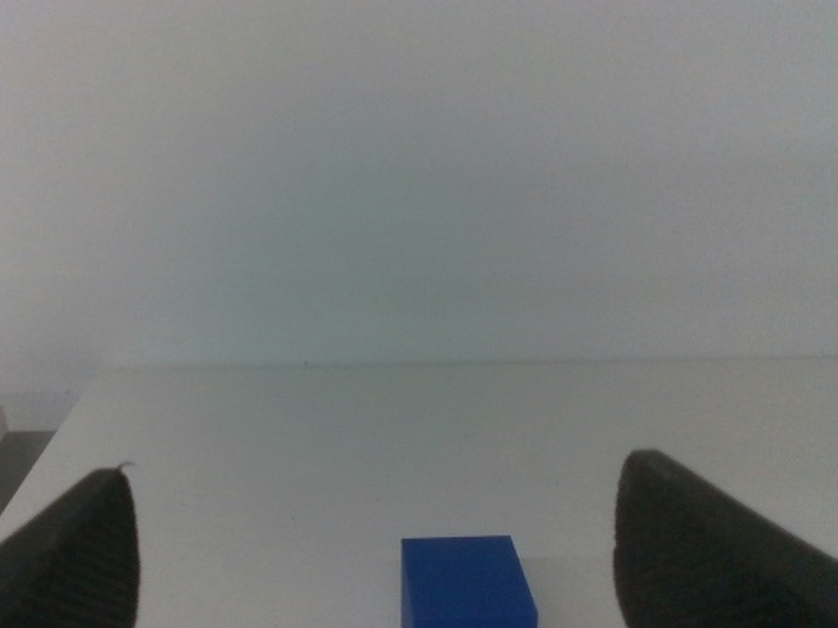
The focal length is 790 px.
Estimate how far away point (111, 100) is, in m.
0.577
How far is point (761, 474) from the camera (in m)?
0.498
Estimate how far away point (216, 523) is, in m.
0.462
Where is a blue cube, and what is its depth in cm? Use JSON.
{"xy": [467, 583], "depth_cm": 33.6}
